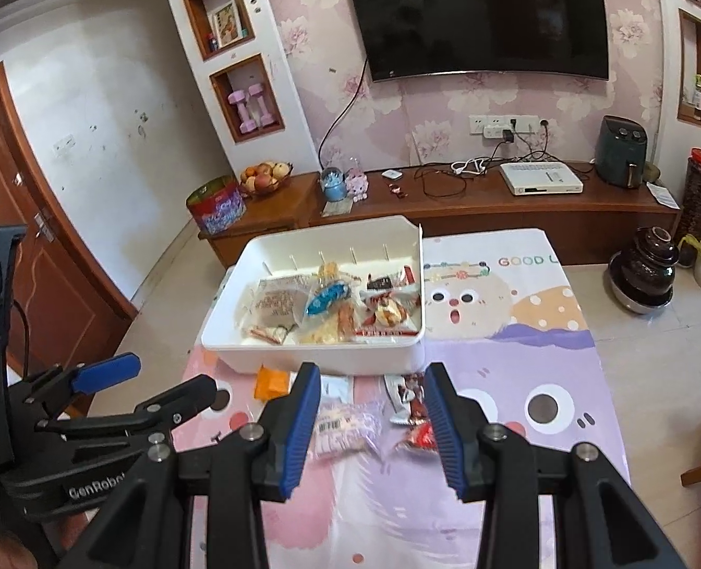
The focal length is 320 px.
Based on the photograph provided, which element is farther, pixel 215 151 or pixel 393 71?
pixel 215 151

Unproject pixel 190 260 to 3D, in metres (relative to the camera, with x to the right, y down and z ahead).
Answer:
(-1.191, -0.177, 2.156)

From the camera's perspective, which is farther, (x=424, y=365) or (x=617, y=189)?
(x=617, y=189)

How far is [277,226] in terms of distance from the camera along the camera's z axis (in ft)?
3.932

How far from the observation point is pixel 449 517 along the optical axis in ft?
0.843

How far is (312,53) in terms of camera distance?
1.124 meters

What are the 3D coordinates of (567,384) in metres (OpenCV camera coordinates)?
(0.268, 0.125, 0.314)

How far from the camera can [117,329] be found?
70.69 inches

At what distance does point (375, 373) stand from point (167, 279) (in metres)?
2.181

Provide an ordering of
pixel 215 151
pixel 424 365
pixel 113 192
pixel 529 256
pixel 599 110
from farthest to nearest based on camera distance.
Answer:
pixel 215 151
pixel 113 192
pixel 599 110
pixel 529 256
pixel 424 365

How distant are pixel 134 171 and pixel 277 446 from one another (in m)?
2.539

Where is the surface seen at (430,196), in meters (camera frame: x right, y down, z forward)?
(0.323, -0.362, 1.237)

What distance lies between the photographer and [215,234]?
49.50 inches

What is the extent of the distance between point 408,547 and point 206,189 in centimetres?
146.5

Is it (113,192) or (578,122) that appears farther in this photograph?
(113,192)

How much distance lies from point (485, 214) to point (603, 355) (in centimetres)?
73.1

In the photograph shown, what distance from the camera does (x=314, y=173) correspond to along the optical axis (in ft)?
4.623

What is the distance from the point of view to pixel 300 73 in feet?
3.937

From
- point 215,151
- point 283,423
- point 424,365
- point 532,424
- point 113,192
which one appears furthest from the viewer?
point 215,151

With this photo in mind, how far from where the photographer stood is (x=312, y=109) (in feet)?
4.352

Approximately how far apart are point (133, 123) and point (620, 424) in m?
3.243

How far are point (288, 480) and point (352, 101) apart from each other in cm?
148.8

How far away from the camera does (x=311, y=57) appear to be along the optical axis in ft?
3.725
